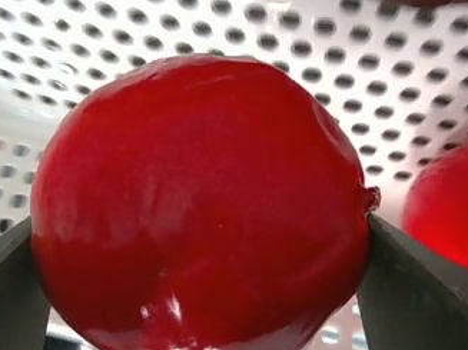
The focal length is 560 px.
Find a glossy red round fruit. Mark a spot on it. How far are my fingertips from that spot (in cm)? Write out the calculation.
Where the fingertips would meet: at (204, 228), depth ≈ 14.9 cm
Glossy red round fruit: at (203, 202), depth ≈ 10.4 cm
Forward = object depth − fingertip depth = 10.4 − 14.9 = -4.5 cm
Right of the fingertips ≈ 0.0 cm
Down from the fingertips ≈ -1.1 cm
Total distance = √(forward² + right² + down²) = √((-4.5)² + 0.0² + (-1.1)²) = 4.6 cm
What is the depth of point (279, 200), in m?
0.106
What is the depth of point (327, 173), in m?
0.112
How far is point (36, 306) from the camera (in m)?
0.130
